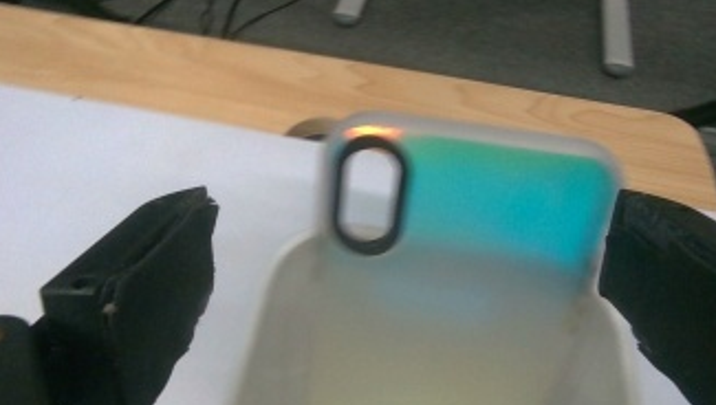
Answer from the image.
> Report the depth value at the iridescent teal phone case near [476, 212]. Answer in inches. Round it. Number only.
5
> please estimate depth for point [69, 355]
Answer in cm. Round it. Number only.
7
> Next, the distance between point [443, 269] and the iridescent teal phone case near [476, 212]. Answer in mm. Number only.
18
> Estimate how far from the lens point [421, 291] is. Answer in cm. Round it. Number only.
13
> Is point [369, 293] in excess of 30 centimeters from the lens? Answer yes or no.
No.
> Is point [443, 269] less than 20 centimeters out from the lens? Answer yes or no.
Yes.
